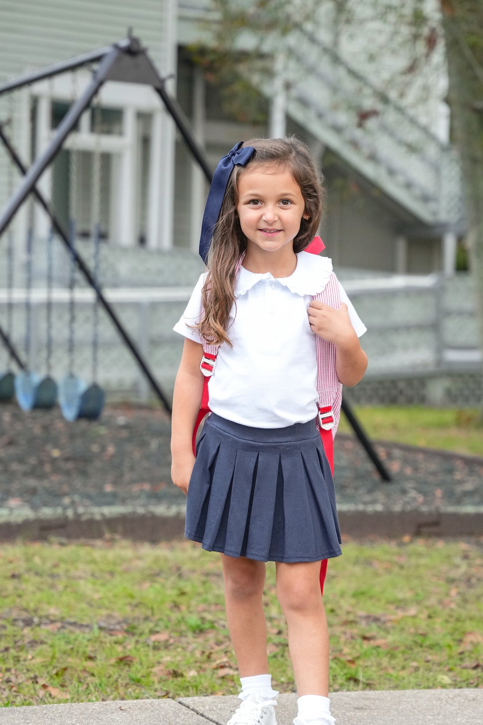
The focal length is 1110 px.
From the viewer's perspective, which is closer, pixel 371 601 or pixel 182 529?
pixel 371 601

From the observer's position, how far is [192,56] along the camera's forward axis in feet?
38.9

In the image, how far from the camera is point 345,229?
1838 cm

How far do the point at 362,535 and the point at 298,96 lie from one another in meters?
10.8

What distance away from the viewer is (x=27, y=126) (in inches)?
524

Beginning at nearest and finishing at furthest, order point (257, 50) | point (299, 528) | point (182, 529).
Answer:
1. point (299, 528)
2. point (182, 529)
3. point (257, 50)

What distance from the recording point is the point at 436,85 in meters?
10.9

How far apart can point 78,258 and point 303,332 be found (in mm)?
4164

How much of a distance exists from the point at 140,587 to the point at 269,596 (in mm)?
551

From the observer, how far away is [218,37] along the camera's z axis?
10.6 meters

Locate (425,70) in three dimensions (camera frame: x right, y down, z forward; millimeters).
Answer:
(2038, -3238, 12267)

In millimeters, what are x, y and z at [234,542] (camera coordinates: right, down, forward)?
(-17, 436, 2673)

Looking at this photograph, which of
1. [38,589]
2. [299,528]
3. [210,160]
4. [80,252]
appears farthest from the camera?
[210,160]

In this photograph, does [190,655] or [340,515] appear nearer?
[190,655]

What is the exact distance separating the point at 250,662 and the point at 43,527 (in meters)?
2.89

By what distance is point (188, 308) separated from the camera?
113 inches

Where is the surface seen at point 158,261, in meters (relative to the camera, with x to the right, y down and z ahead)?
(-1.00, -1.22, 13.44)

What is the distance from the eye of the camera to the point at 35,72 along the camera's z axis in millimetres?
6184

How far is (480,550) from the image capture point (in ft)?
18.6

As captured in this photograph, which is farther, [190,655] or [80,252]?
[80,252]

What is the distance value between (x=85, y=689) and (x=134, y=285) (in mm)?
10057

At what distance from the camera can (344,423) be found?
35.6 ft

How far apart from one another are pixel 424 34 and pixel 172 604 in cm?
689
